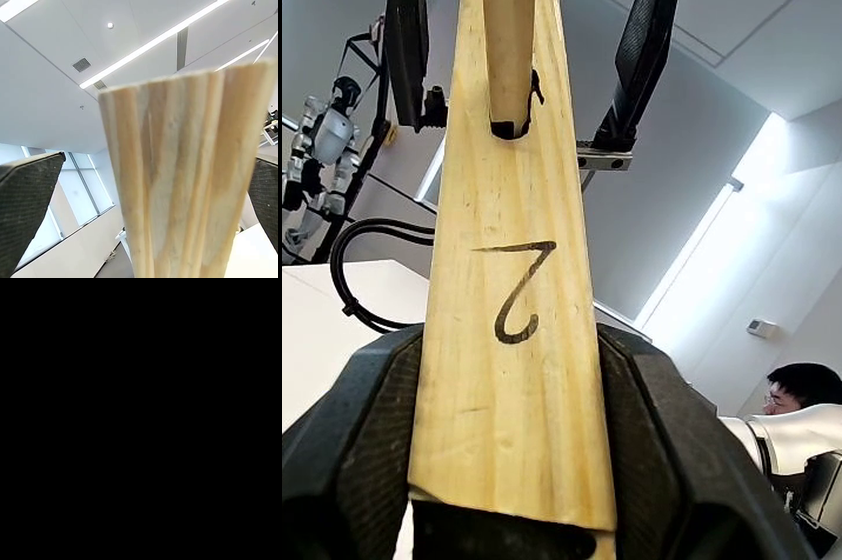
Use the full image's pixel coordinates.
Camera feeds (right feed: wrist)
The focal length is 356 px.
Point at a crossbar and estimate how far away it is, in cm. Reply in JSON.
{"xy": [508, 65], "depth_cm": 10.0}
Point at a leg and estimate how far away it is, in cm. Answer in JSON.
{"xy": [510, 349], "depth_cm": 8.1}
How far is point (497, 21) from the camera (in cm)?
9.1
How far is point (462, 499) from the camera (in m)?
0.07
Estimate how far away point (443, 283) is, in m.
0.09
